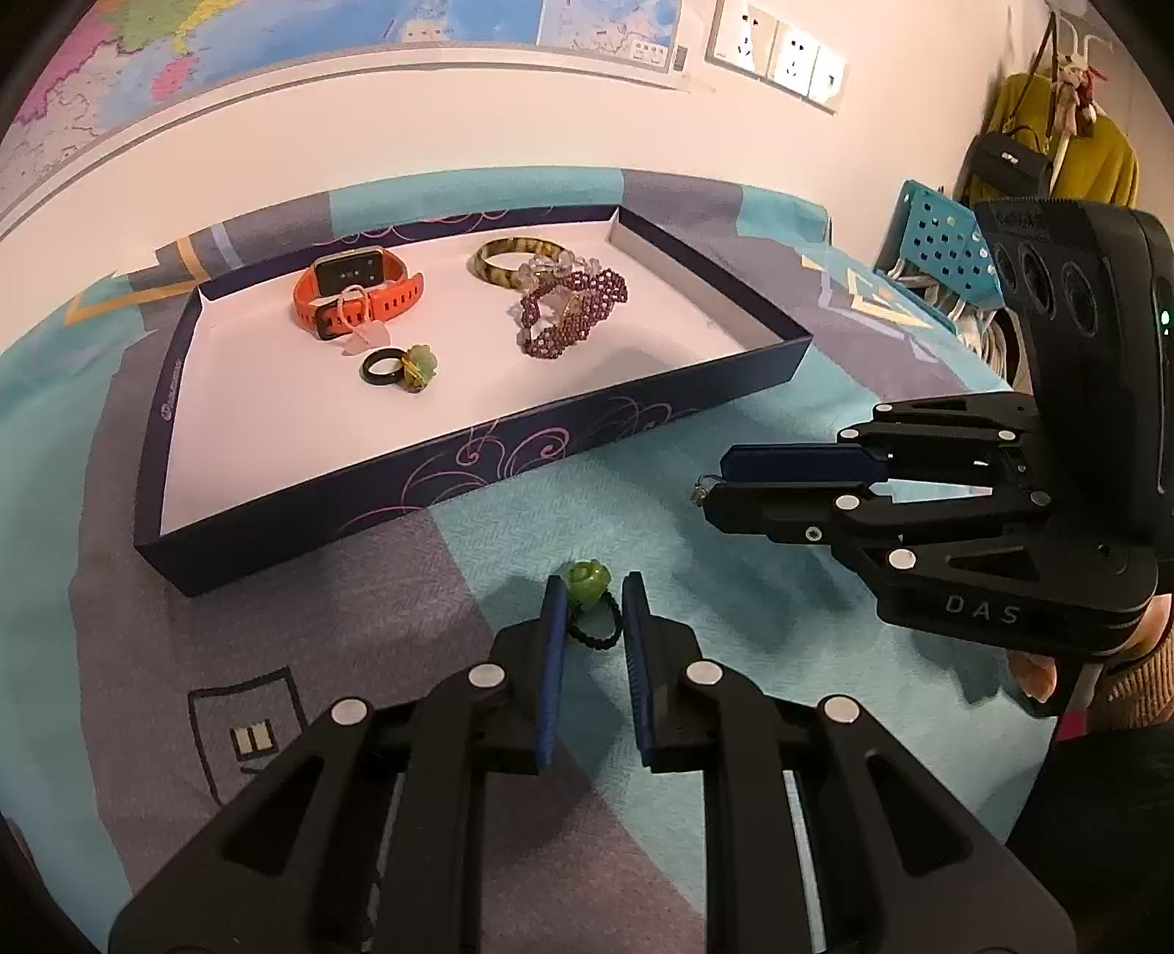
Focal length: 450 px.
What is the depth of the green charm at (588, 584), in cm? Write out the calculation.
True size ≈ 1.3 cm
Endpoints: (583, 561), (594, 605)
Size in pixels = sqrt((594 - 583)^2 + (605 - 561)^2) = 45 px
Distance = focal length * true size / size in pixels = 450 * 1.3 / 45 = 13.0 cm
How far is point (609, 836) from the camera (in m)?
0.088
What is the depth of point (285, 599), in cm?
11.3
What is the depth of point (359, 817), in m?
0.047
